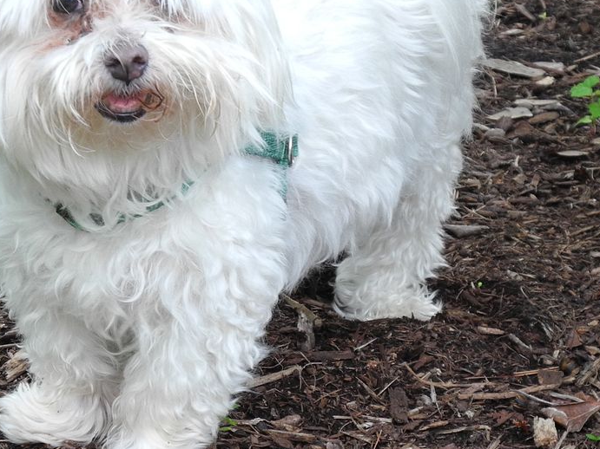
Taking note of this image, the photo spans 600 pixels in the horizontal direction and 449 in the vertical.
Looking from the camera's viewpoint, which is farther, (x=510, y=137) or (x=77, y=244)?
(x=510, y=137)

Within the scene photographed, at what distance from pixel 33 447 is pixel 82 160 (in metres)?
0.89

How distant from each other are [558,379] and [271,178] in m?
0.95

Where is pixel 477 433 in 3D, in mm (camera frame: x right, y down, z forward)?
(412, 490, 2923)

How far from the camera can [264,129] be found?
2439 mm

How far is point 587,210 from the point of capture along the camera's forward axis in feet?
12.1

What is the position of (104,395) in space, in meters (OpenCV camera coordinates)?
(-0.47, 0.41, 2.94)

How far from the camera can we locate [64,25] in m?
2.24

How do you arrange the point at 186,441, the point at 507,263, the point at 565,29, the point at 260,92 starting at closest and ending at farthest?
the point at 260,92 < the point at 186,441 < the point at 507,263 < the point at 565,29

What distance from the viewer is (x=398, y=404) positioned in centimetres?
302

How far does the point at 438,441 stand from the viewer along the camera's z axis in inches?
115

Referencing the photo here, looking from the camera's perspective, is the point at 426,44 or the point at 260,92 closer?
the point at 260,92

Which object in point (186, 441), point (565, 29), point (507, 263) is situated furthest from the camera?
point (565, 29)

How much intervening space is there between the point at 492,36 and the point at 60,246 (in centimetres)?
248

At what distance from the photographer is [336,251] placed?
3.17 metres

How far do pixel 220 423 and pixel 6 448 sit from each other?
504mm

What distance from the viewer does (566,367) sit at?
3112mm

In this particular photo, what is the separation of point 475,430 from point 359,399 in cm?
30

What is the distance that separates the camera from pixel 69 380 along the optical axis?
9.27 feet

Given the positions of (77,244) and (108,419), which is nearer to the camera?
(77,244)

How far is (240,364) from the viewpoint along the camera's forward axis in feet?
8.91

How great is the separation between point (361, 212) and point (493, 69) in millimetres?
1472

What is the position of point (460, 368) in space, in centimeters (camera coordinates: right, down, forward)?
(40, 36, 314)
